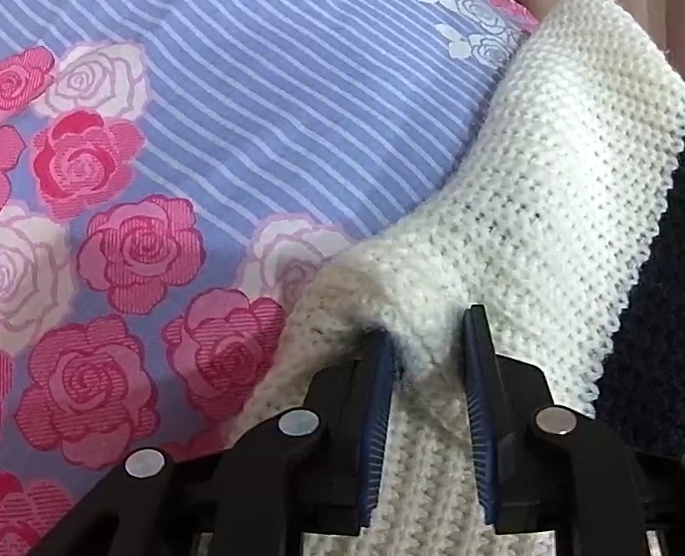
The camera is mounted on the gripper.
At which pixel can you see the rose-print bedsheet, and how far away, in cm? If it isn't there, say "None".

(96,27), 13.9 cm

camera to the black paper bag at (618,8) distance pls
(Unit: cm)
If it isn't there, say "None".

None

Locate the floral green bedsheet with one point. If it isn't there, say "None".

None

